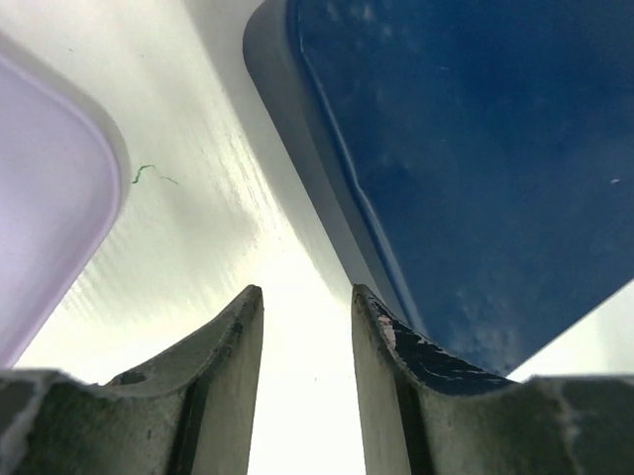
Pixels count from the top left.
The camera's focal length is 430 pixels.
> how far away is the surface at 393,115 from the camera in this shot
Estimated at 5.5 inches.
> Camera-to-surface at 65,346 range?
7.1 inches from the camera.
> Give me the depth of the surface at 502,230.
About 6.6 inches from the camera.
